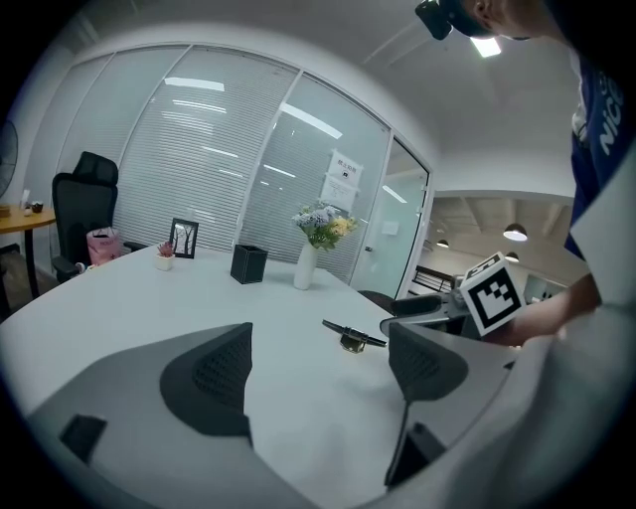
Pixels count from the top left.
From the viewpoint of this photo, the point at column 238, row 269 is 48 cm away.
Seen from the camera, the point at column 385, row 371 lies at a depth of 24 cm.
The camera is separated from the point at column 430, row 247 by 317 cm.
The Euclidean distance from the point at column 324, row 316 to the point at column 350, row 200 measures 112 cm.
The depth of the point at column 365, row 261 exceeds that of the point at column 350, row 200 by 42 cm.
